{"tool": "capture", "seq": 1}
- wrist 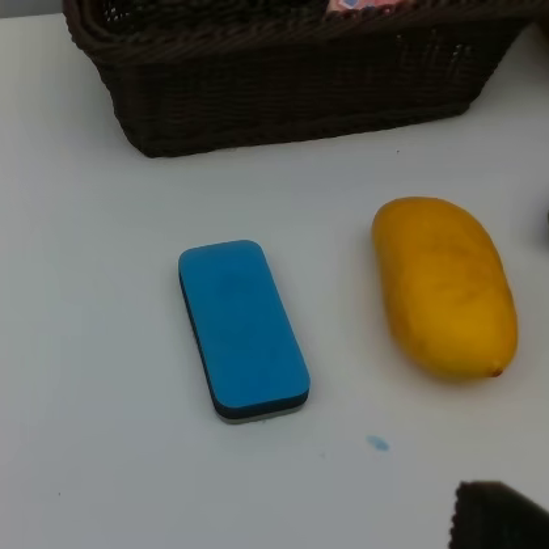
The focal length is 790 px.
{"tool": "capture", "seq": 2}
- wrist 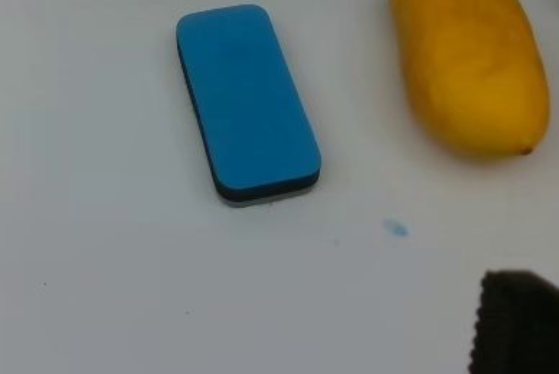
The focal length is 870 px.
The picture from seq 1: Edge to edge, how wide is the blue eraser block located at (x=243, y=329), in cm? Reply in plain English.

The width across the blue eraser block located at (x=243, y=329) works out to 5 centimetres.

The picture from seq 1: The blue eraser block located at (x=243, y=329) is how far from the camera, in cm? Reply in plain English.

The distance from the camera to the blue eraser block located at (x=243, y=329) is 42 centimetres.

